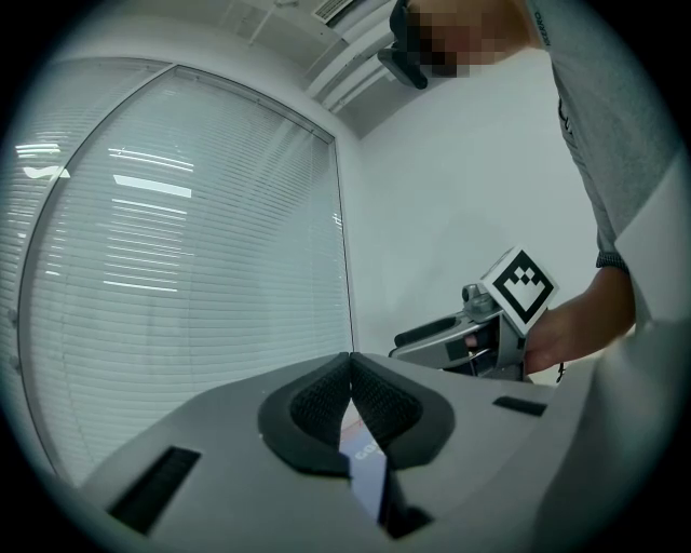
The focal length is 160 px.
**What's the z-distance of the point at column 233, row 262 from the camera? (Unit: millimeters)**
409 mm

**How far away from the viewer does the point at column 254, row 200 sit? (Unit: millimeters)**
490 mm

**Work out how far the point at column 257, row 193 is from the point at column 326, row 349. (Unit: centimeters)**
60.6 cm

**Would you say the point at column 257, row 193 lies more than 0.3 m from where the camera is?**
yep

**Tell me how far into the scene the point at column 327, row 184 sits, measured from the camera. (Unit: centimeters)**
78.8 cm

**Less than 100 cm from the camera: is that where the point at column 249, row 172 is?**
yep

